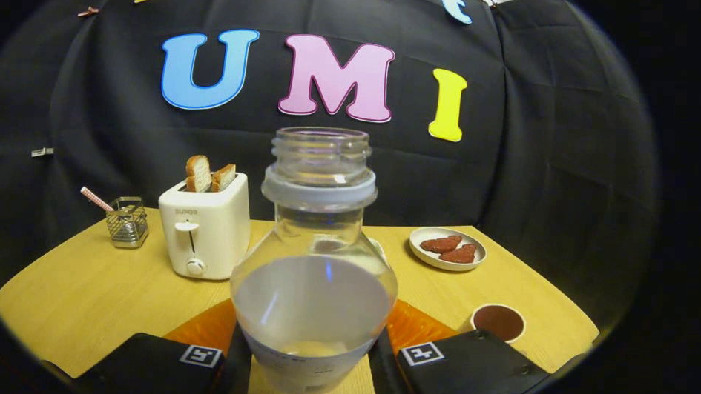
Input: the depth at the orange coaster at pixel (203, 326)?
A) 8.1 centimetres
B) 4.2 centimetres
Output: A
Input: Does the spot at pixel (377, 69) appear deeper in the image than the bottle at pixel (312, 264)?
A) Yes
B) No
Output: A
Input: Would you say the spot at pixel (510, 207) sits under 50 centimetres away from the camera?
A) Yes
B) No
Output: B
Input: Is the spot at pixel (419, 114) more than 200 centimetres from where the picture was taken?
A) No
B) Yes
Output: A
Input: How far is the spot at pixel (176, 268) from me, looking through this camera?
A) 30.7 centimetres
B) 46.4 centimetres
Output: A
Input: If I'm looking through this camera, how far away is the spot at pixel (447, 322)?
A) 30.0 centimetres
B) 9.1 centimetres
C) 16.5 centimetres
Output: A
